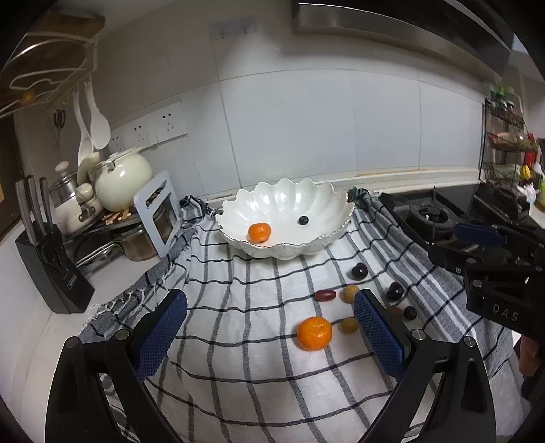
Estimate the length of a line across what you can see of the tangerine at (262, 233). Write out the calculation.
Physical size ≈ 4.6 cm
Endpoints: (247, 233), (271, 233)
Size in the image = 271 − 247 = 24 px
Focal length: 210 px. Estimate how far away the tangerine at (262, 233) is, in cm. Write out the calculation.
Distance = focal length × physical size ÷ size in the image = 210 × 4.6 ÷ 24 = 40.2 cm
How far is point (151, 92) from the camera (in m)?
0.384
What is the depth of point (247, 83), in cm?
40.9
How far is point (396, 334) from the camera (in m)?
0.065
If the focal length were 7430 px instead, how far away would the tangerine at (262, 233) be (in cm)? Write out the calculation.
Distance = focal length × physical size ÷ size in the image = 7430 × 4.6 ÷ 24 = 1424.1 cm
